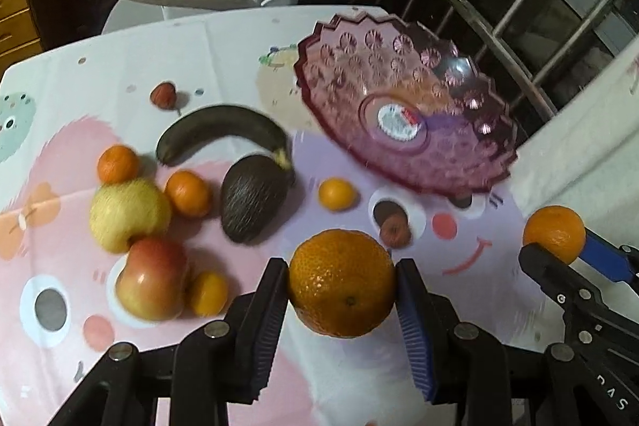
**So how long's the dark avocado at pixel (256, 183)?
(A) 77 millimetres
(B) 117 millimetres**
(A) 77 millimetres

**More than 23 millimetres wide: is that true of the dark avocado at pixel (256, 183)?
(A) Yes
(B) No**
(A) Yes

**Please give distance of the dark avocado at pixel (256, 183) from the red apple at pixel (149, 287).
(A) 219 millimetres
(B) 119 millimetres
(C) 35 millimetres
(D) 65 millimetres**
(B) 119 millimetres

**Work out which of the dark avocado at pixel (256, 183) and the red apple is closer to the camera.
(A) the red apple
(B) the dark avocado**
(A) the red apple

